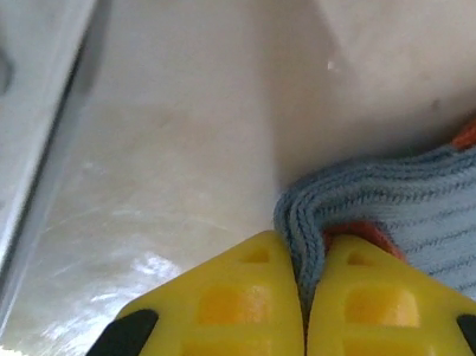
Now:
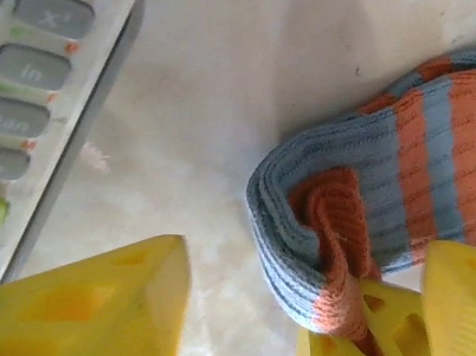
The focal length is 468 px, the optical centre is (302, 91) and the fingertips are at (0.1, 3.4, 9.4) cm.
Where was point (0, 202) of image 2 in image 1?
out of view
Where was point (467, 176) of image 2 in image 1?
out of view
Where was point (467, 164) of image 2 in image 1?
out of view
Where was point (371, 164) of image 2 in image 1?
[455, 212]
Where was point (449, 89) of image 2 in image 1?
out of view
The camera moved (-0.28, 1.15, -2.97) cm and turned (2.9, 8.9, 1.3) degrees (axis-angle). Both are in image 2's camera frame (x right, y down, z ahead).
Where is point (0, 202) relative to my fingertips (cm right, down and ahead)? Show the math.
Same point in image 1: out of view, so can't triangulate
Depth ≈ 7.9 cm
Right of the camera = (x − centre x) × depth ÷ focal length = (0 − 302) × 7.9 ÷ 468 = -5.1 cm
Down from the camera = (y − centre y) × depth ÷ focal length = (202 − 91) × 7.9 ÷ 468 = 1.9 cm
Offset = (right, down, depth) − fingertips = (-5.1, 1.9, 7.9) − (0.1, 3.4, 9.4) = (-5.2, -1.5, -1.5) cm
Would closing now pinch that exact spot? no
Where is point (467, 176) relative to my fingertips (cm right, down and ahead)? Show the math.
Same point in image 1: out of view, so can't triangulate
Depth ≈ 14.6 cm
Right of the camera = (x − centre x) × depth ÷ focal length = (467 − 302) × 14.6 ÷ 468 = 5.1 cm
Down from the camera = (y − centre y) × depth ÷ focal length = (176 − 91) × 14.6 ÷ 468 = 2.7 cm
Offset = (right, down, depth) − fingertips = (5.1, 2.7, 14.6) − (0.1, 3.4, 9.4) = (5.0, -0.7, 5.2) cm
Would closing now pinch that exact spot? no
